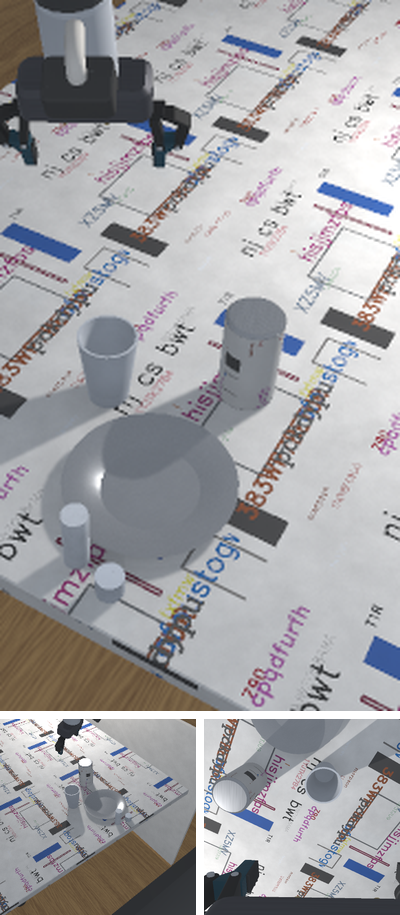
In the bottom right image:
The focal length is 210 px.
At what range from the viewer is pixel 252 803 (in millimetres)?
499

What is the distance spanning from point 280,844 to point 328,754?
25.5 centimetres

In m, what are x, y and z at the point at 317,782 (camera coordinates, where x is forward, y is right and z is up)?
(0.439, 0.032, 0.074)

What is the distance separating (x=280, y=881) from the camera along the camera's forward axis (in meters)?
0.597

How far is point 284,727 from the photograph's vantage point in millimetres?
412

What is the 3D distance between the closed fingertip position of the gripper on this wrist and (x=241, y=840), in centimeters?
43.2

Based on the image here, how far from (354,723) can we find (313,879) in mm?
404

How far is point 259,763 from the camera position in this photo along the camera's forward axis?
1.489 ft

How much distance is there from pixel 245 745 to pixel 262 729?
0.184ft

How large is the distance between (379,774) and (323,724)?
6.09 inches

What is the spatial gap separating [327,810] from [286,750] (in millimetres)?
162

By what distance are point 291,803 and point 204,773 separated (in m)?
0.205

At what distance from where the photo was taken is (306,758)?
438mm

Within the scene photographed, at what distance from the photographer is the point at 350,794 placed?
0.461m

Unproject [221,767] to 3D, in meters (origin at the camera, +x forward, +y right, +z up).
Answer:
(0.468, -0.177, 0.109)

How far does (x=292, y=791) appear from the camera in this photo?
0.474m

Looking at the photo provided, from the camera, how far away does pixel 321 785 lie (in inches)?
17.25

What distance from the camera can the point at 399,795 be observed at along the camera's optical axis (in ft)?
1.471

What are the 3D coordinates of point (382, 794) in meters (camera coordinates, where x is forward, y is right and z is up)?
(0.452, 0.177, 0.049)

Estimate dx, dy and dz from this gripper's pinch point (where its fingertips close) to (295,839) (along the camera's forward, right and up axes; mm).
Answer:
(373, -36, -17)
